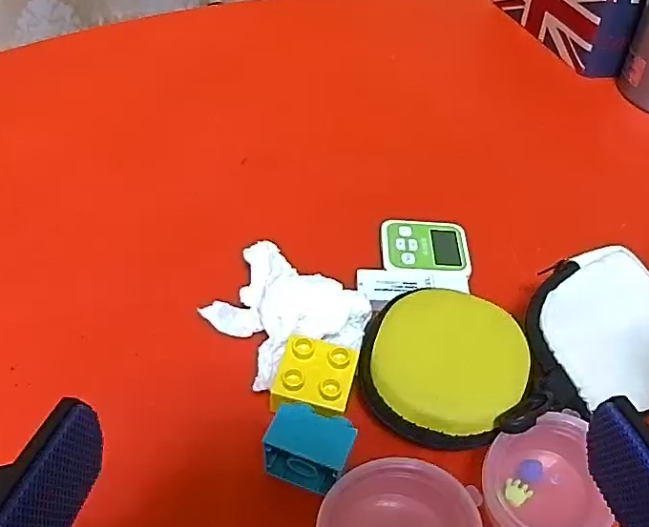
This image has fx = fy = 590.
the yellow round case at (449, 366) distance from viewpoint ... 0.241 meters
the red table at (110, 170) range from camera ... 0.353 meters
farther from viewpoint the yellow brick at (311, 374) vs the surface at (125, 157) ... The surface at (125, 157)
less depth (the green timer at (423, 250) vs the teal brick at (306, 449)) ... The teal brick
